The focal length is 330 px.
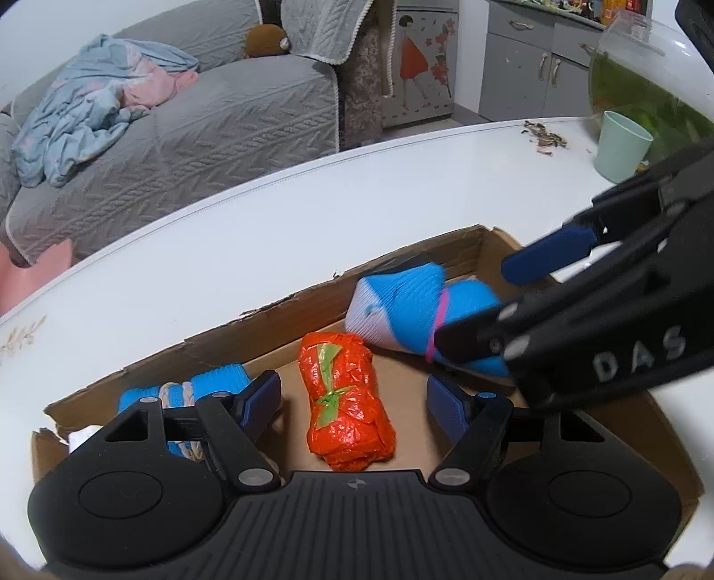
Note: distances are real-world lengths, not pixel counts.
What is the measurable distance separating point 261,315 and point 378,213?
137mm

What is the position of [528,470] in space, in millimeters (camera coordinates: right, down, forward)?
(40, 34, 62)

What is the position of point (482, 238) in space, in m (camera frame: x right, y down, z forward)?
(0.076, -0.048, 0.176)

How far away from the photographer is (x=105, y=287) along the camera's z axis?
233mm

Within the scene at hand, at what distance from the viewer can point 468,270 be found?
191 mm

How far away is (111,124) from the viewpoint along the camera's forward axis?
1.853 ft

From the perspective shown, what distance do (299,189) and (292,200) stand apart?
0.017m

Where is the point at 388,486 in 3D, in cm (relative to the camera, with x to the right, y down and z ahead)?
(0.8, 3.4, 6.2)

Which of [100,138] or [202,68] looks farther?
[202,68]

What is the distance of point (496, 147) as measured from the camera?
0.295m

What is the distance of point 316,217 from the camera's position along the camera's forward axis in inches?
9.78

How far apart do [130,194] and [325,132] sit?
0.531m

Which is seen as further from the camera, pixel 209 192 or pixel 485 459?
pixel 209 192

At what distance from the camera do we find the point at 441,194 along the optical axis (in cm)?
25.3

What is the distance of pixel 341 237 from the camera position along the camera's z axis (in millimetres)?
233

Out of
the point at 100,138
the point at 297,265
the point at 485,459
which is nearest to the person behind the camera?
the point at 485,459

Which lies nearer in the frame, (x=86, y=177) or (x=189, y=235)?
(x=189, y=235)

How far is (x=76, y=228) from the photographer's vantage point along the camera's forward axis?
62.8cm

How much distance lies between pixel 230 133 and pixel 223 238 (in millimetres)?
603

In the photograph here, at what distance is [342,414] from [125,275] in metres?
0.234

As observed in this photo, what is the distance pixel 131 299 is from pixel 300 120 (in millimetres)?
691

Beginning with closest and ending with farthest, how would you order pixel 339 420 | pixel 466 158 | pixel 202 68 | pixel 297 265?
pixel 339 420 < pixel 297 265 < pixel 466 158 < pixel 202 68

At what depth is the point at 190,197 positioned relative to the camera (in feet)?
2.426
